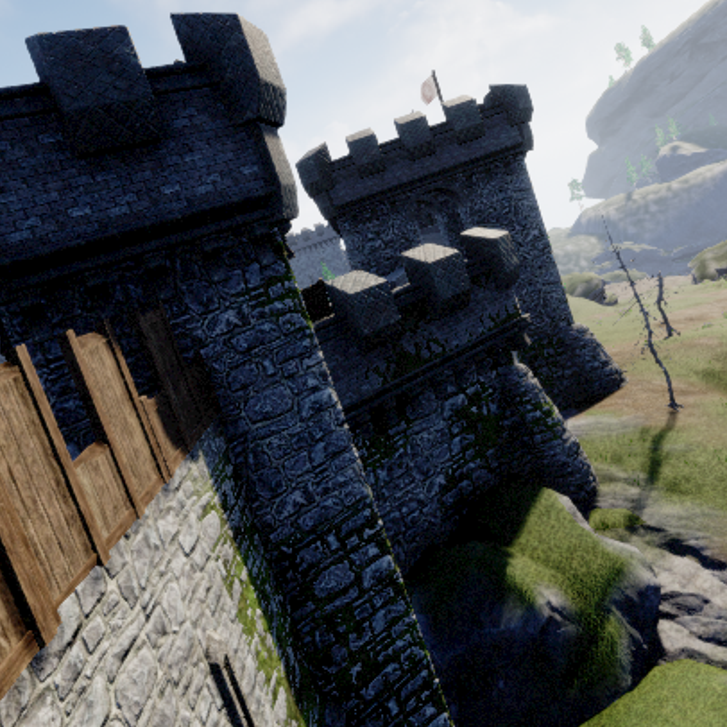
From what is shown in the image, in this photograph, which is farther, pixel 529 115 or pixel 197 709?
pixel 529 115

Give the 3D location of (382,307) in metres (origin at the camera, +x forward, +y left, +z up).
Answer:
(16.80, -0.54, 1.74)

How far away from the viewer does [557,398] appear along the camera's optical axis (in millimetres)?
29044

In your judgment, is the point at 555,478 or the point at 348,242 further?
the point at 348,242

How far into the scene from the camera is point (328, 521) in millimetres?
11650

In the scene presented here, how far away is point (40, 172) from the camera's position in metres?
8.47

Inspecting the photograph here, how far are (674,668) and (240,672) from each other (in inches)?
453

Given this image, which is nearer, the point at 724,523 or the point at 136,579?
the point at 136,579

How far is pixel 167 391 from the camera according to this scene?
8334mm

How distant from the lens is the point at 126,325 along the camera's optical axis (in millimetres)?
9635

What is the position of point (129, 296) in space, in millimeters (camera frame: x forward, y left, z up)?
(9648, 4002, 1189)

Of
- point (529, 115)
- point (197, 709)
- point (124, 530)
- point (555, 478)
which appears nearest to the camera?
point (124, 530)

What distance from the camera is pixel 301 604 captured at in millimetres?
11400

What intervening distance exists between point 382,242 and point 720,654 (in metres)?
20.4

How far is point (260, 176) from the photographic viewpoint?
10.2m

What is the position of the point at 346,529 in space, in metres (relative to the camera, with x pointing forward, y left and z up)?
(11.85, 0.35, -3.21)

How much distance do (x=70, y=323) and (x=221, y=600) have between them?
489cm

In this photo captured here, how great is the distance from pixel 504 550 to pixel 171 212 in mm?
13718

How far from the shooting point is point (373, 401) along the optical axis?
1773 cm

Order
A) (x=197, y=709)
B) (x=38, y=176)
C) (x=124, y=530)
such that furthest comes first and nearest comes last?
(x=38, y=176) > (x=197, y=709) > (x=124, y=530)

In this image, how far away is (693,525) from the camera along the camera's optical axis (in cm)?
1816

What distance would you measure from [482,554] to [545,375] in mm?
14094

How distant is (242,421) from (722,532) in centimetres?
1486
